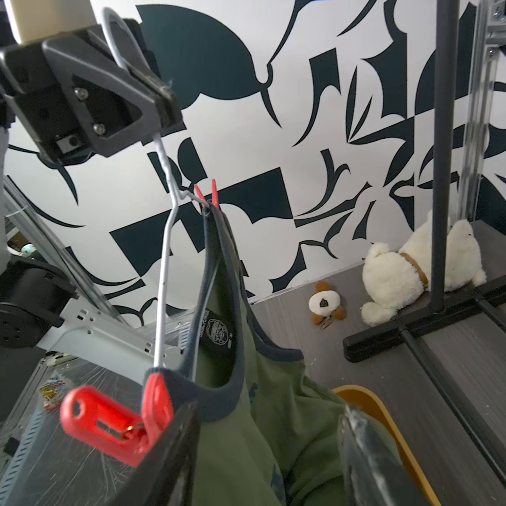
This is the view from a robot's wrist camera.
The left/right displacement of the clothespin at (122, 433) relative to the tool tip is 2.1 inches left.
